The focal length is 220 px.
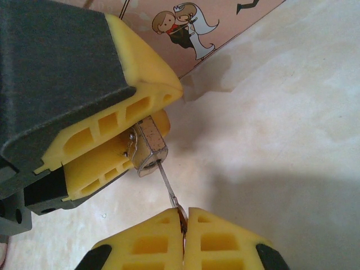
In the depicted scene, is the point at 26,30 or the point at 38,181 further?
the point at 38,181

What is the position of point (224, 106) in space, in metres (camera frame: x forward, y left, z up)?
(0.117, -0.023, 0.016)

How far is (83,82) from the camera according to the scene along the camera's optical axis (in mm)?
63

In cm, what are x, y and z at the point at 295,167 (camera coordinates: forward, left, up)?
(8.2, -4.3, -1.1)

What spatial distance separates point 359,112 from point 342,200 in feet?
0.096

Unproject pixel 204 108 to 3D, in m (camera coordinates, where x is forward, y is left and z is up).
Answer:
(0.127, -0.014, 0.017)

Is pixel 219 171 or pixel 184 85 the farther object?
pixel 184 85

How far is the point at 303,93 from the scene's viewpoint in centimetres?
8.8

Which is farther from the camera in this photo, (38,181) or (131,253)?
(38,181)

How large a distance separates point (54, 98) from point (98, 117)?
0.013 metres

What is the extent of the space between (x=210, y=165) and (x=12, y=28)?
9.2 cm

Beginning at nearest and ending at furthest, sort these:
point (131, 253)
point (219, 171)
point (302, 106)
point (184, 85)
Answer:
point (131, 253) → point (302, 106) → point (219, 171) → point (184, 85)

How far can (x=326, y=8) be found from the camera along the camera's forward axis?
92 millimetres

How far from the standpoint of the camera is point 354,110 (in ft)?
0.243

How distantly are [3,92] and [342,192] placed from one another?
101 millimetres

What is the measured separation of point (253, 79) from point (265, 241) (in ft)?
0.242

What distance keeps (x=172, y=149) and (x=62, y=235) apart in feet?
0.553

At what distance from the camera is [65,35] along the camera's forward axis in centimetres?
6.9

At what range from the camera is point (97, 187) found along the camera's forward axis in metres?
0.108

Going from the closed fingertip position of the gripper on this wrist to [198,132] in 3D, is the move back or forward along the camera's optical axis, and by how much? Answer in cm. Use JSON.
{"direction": "forward", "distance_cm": 3.2}

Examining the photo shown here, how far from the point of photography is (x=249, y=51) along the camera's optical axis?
11.6 cm

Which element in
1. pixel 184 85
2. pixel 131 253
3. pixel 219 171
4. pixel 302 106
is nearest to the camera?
pixel 131 253

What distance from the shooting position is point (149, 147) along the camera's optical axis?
87 mm

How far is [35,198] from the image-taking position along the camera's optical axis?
0.088 m

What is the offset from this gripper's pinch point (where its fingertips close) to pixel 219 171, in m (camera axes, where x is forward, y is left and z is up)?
(0.014, -0.018, 0.019)

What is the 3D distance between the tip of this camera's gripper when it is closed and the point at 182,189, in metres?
0.028

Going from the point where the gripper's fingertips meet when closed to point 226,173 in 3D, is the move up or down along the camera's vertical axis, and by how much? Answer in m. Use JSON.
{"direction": "up", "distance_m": 0.018}
